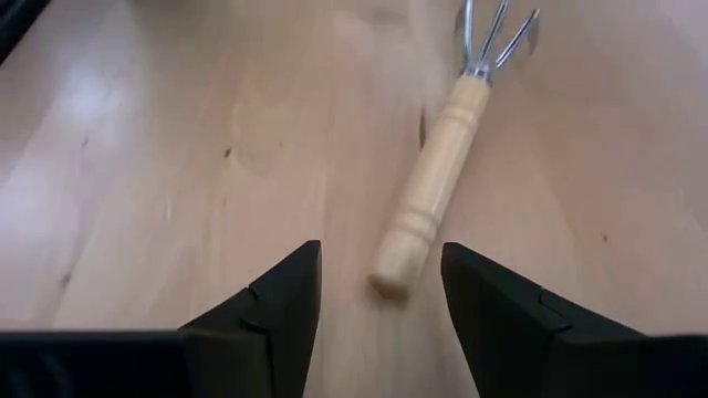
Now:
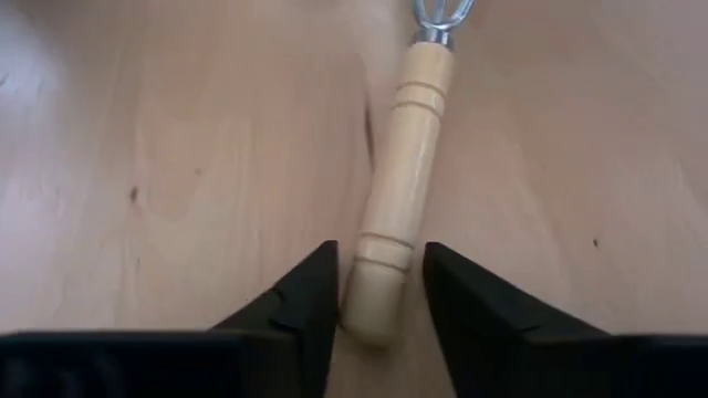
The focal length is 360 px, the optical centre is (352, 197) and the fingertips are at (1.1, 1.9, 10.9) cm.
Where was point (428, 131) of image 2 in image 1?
[462, 141]
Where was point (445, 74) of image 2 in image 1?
[481, 102]
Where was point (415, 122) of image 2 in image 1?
[452, 133]
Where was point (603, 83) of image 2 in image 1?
[618, 122]
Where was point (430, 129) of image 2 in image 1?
[464, 140]
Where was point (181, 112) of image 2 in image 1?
[272, 98]
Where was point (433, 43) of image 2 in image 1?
[475, 77]
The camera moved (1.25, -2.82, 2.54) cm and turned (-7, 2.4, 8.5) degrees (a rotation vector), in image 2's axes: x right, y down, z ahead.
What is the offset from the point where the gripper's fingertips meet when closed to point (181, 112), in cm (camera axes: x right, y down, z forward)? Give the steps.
Match in image 1: (272, 98)
Lens distortion: small
Corrected for the turn = (272, 98) rotated by (7, -2.4, -8.5) degrees = (235, 63)
Disparity in x = 235 - 181 = 54 px
Pixels from centre = 235 - 352 = -117 px
Depth = (focal length × move right - pixels from centre × move ahead) / disparity = (360 × 1.25 - (-117) × 2.54) / 54 = (450 - (-297.18)) / 54 = 747.18 / 54 = 13.8 cm
Right of the camera = (x - centre x) × depth / focal length = (181 - 352) × 13.8 / 360 = -6.6 cm
Down from the camera = (y - centre y) × depth / focal length = (112 - 197) × 13.8 / 360 = -3.3 cm
Offset = (right, down, depth) - fingertips = (-6.6, -3.3, 13.8) - (1.1, 1.9, 10.9) = (-7.7, -5.2, 2.9) cm
Between the fingers? no
